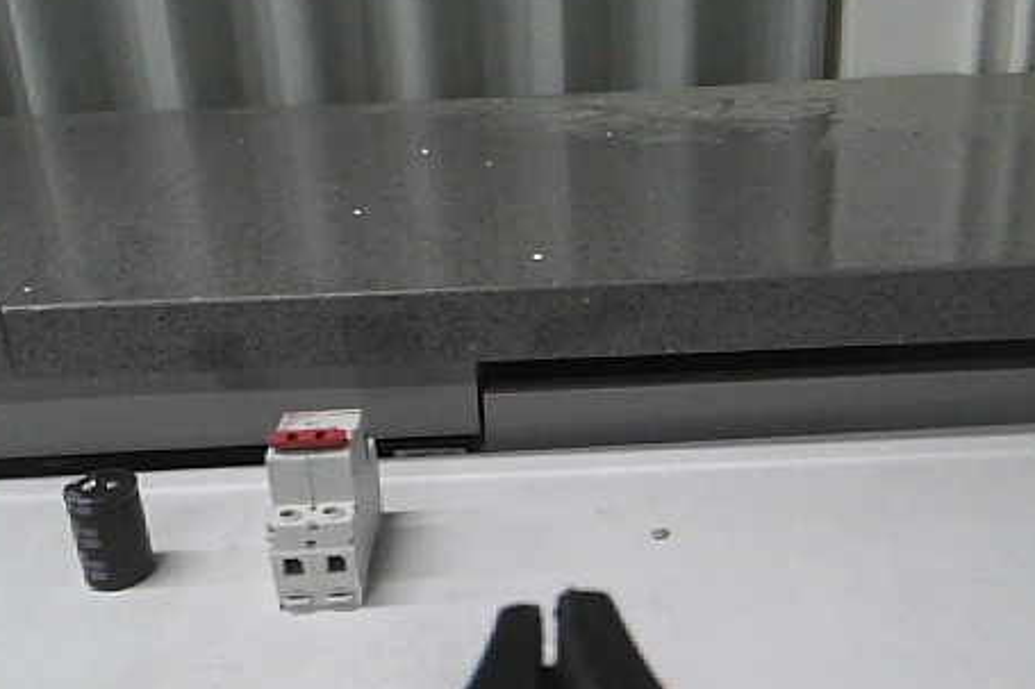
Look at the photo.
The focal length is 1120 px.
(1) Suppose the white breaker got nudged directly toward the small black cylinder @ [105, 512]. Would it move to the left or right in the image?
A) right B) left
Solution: B
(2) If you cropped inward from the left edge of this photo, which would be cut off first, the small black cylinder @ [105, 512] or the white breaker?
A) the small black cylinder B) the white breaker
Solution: A
